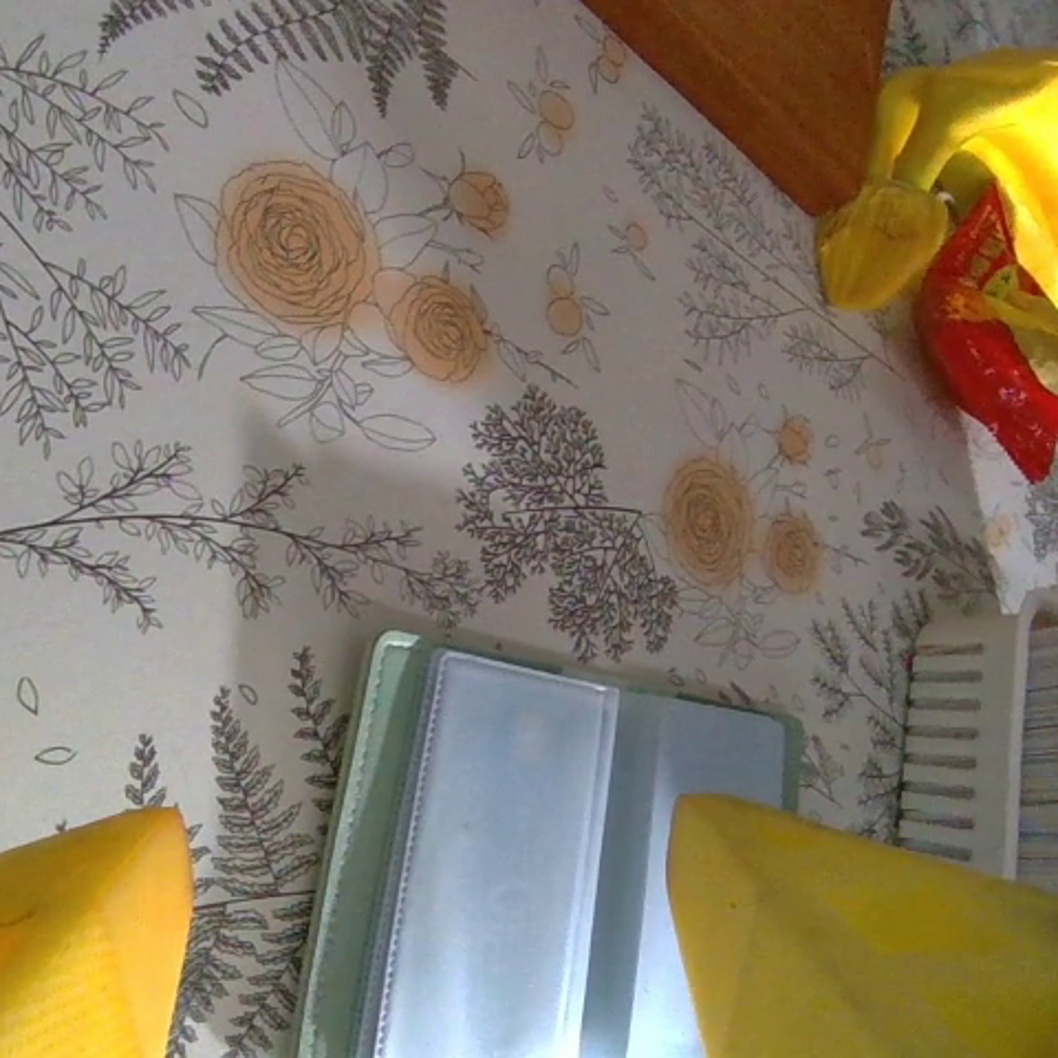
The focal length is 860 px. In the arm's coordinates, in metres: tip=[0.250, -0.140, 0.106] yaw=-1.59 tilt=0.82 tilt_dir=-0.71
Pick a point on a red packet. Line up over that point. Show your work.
Red packet: at (1001, 331)
Going straight down, the gripper lands at: (167, 763)
Offset right in the picture ≈ 0.286 m
Offset up in the picture ≈ 0.132 m
Picture right, in the arm's axes = (cos(yaw), sin(yaw)) = (cos(-1.59), sin(-1.59)) = (-0.019, -1.000)
Picture up, in the arm's axes = (-sin(yaw), cos(yaw)) = (1.000, -0.019)
Move = offset right · picture right + offset up · picture up = 0.286 · (-0.019, -1.000) + 0.132 · (1.000, -0.019) = (0.127, -0.289) m
New position = tip + move = (0.250, -0.140) + (0.127, -0.289) = (0.377, -0.429) m
Distance to move = √(0.127² + (-0.289)²) = 0.316 m
Lined up before the move (within 0.02 m)? 0.316 ≥ 0.02, so no
